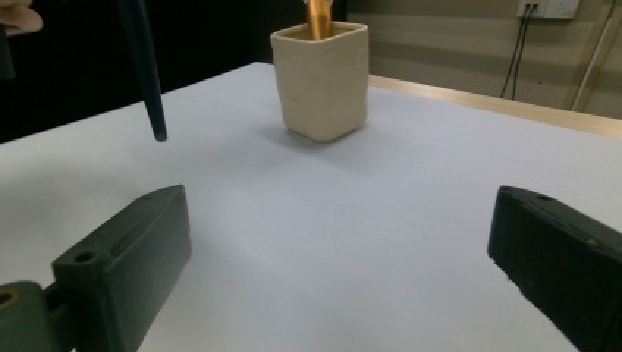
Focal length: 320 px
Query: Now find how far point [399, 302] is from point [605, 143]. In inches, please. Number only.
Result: 10.9
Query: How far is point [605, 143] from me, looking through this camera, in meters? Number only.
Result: 0.302
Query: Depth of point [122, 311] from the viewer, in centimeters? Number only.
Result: 6.1
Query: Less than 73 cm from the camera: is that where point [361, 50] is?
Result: Yes.
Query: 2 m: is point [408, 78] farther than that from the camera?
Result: No.
